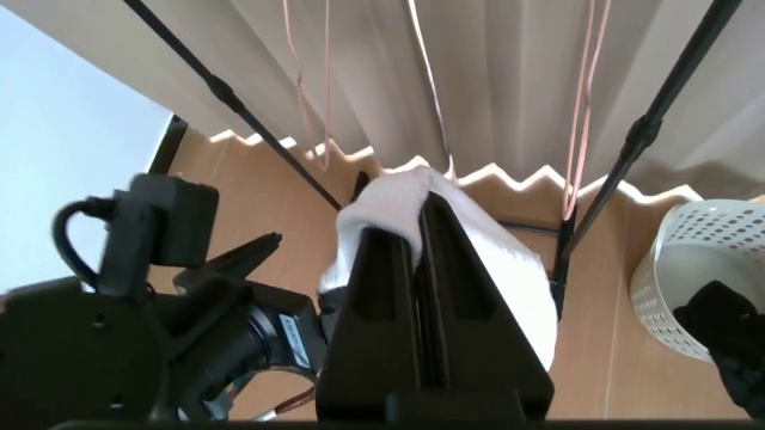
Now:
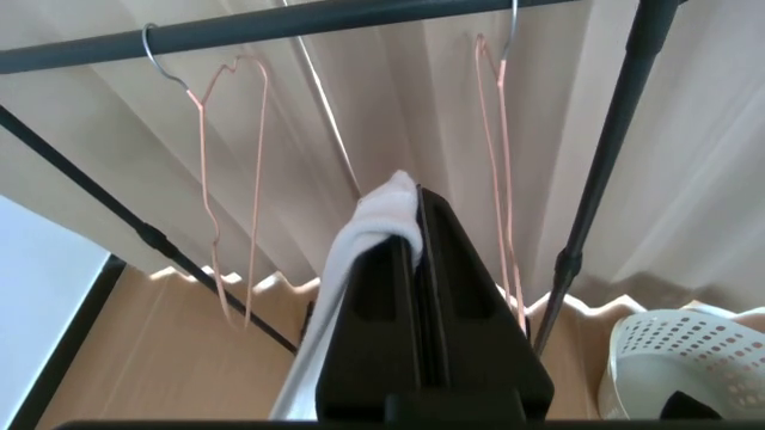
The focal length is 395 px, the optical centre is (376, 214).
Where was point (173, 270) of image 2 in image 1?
[232, 133]
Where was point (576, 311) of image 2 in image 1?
[628, 198]
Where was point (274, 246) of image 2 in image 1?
[328, 112]
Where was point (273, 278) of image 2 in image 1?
[326, 146]
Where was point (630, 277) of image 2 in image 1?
[697, 166]
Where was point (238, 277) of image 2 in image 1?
[293, 142]
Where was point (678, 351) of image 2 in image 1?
[728, 244]
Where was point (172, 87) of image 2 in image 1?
out of view
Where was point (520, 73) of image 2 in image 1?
out of view
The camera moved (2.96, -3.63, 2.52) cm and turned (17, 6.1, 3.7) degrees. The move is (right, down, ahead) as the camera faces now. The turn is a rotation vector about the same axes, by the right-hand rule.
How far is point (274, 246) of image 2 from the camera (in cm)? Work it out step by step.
In image 1: (328, 112)
Lens distortion: small
Without the rotation = (328, 112) rotated by (-17, -6.1, -3.7) degrees = (284, 235)
Parallax in y = 235 - 246 = -11 px
Pixels from centre = 235 - 214 = 21 px
Depth = (focal length · move down - pixels from centre · move ahead) / parallax = (395 · (-3.63) - 21 · 2.52) / (-11) = (-1433.85 - 52.92) / (-11) = -1486.77 / (-11) = 135.2 cm
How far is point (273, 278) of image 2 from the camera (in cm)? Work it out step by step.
In image 1: (326, 146)
Lens distortion: small
Without the rotation = (326, 146) rotated by (-17, -6.1, -3.7) degrees = (282, 269)
Parallax in x = 282 - 273 = 9 px, too small to triangulate
Depth by eye ≈ 166.6 cm
